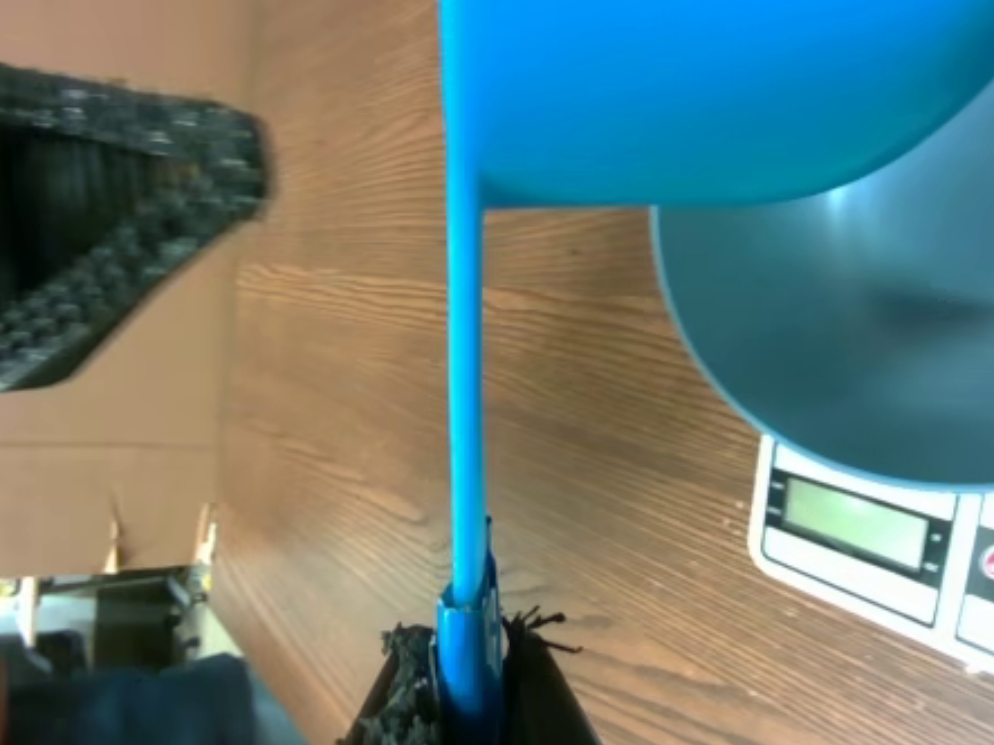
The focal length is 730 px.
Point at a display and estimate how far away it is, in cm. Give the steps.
Location: (851, 519)
Edges: (785, 500), (923, 546)
Apparent size = √((923 − 785)² + (546 − 500)²) = 145 px
True size ≈ 4.9 cm
Distance = focal length × true size / apparent size = 730 × 4.9 / 145 = 24.7 cm
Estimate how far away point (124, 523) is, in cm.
84.4
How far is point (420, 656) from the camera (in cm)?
8.0
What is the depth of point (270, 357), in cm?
75.3
